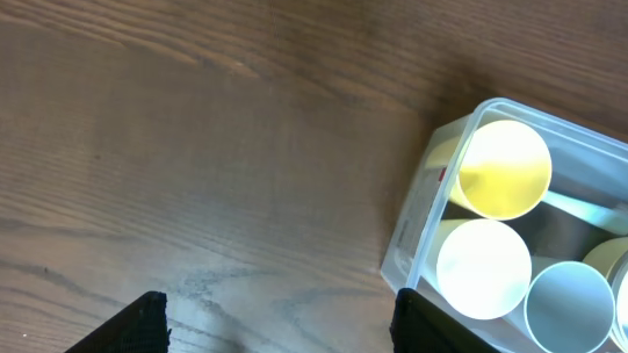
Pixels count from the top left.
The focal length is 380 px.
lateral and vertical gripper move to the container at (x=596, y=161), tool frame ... 0.282 m right and 0.059 m down.
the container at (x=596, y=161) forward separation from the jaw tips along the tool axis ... 0.226 m.
